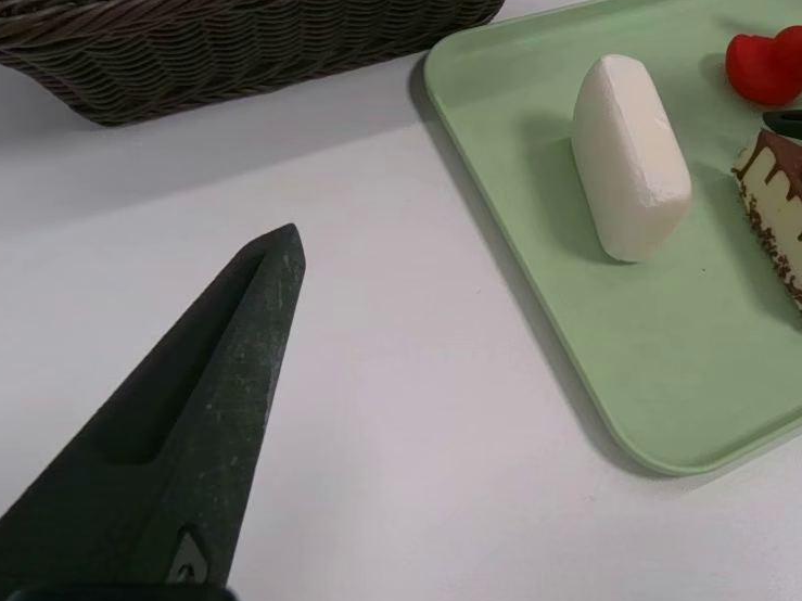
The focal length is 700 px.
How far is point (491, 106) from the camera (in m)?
0.386
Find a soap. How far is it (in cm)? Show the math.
Pixel: (629, 156)
Edge pixels: (599, 60), (657, 251)
Apparent size = √((657 − 599)² + (251 − 60)²) = 200 px
Physical size ≈ 9.4 cm
Depth = focal length × physical size ÷ apparent size = 700 × 9.4 ÷ 200 = 32.9 cm
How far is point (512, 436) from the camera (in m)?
0.298
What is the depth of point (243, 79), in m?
0.357
